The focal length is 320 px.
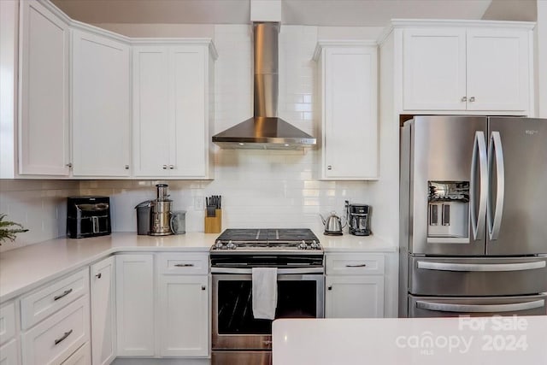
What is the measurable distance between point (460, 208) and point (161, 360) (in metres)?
2.34

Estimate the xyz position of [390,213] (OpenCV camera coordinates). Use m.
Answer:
(0.88, 0.23, 2.44)

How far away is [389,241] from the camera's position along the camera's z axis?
2.45 meters

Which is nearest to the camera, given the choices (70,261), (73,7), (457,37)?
(70,261)

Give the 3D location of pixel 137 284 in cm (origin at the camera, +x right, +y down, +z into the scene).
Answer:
(-97, 72, 231)

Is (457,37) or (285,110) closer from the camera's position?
(457,37)

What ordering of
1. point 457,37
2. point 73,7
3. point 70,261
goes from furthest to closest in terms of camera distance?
point 73,7, point 457,37, point 70,261

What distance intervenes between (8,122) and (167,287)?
1.40 meters

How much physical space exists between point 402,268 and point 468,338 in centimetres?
127

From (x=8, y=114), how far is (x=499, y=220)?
2947mm

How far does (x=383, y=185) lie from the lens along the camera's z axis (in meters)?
2.59

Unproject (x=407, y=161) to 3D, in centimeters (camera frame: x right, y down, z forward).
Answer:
(90, -14, 218)

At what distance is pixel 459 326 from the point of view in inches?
42.0

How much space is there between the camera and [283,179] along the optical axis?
301cm

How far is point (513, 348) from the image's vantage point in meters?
0.95

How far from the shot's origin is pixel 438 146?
2.05 meters

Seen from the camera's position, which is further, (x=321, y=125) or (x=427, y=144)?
(x=321, y=125)

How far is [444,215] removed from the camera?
211 cm

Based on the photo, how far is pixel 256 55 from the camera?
2.77m

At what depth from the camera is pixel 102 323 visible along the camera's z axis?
2.15 m

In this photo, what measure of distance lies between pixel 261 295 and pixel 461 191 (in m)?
1.47

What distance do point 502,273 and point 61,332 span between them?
2.63m

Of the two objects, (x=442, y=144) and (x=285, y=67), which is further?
(x=285, y=67)
